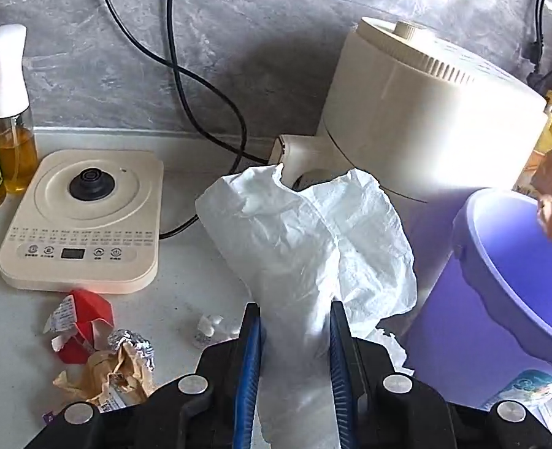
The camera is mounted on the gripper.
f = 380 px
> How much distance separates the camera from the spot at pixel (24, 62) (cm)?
It's about 37.6 cm away.
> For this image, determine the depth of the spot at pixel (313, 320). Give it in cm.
I'd say 10.2 cm.
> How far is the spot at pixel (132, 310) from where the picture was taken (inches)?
Roughly 13.1 in.
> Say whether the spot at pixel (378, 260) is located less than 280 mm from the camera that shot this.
Yes
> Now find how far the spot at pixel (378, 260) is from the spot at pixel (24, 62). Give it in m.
About 0.488 m apart.
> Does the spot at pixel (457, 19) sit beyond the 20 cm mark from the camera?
Yes
